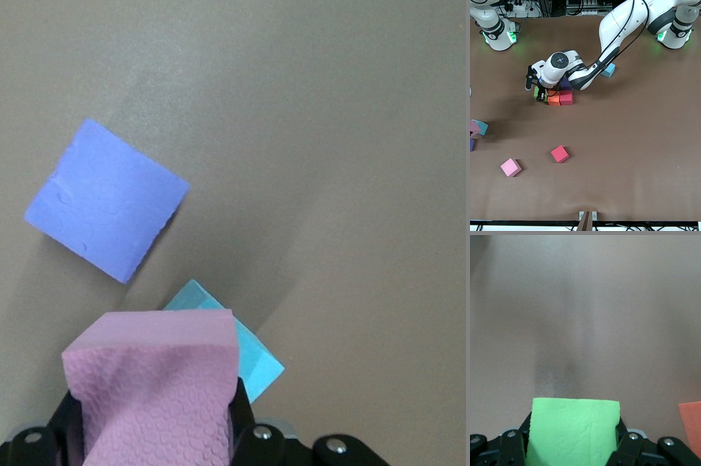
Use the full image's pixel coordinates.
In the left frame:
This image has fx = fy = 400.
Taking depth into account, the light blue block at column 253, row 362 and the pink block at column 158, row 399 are 3.5 inches apart.
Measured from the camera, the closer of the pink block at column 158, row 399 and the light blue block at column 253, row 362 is the pink block.
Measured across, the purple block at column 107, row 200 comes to 2.3 inches.
